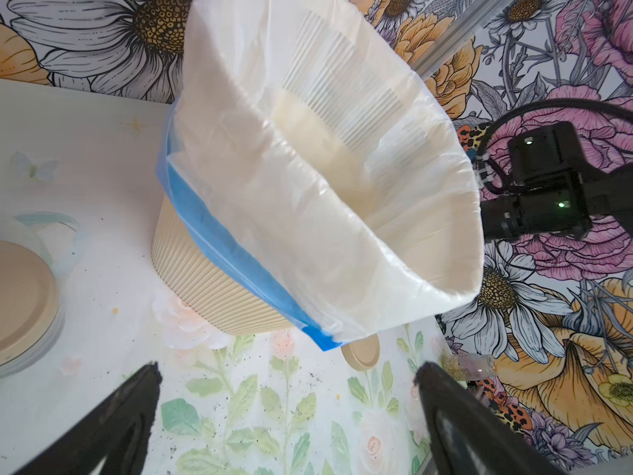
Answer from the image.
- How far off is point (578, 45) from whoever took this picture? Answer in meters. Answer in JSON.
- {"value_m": 0.53}
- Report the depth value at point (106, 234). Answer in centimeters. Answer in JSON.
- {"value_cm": 31}
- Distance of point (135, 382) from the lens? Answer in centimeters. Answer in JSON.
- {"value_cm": 8}
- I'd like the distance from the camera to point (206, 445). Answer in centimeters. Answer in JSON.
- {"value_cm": 30}
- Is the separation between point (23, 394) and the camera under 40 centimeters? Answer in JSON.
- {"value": true}
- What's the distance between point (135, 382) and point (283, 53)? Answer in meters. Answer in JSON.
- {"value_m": 0.27}
